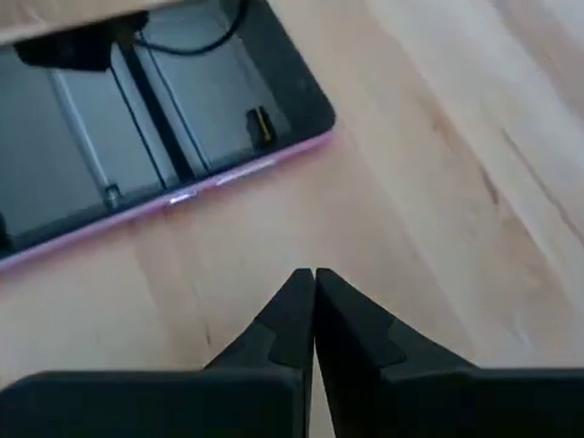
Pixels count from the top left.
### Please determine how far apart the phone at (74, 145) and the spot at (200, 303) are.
7.2 cm

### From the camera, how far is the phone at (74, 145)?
13.7 cm

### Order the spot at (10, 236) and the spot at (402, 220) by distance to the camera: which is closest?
the spot at (10, 236)

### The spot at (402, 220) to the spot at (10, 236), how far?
13.5 cm

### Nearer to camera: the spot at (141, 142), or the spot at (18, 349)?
the spot at (18, 349)

